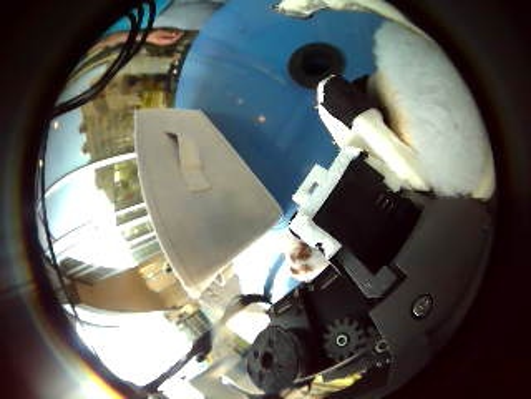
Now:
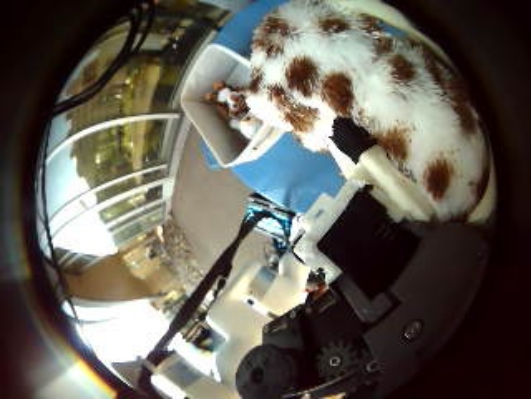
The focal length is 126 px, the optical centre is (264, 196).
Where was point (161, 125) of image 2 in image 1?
hidden
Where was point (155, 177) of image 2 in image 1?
hidden
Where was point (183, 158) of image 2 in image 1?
hidden
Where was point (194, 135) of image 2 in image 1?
hidden
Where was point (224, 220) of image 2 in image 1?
hidden
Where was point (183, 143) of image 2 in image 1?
hidden
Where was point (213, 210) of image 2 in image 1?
hidden
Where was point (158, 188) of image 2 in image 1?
hidden
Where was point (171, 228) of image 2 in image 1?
hidden
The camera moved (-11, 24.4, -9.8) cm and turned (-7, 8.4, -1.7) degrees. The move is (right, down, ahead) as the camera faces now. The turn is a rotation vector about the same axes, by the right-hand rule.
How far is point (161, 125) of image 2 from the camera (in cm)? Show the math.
Match in image 1: hidden, so can't triangulate
Depth ~ 141.2 cm
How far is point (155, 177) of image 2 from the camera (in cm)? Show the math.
Match in image 1: hidden, so can't triangulate
Depth ~ 206.6 cm
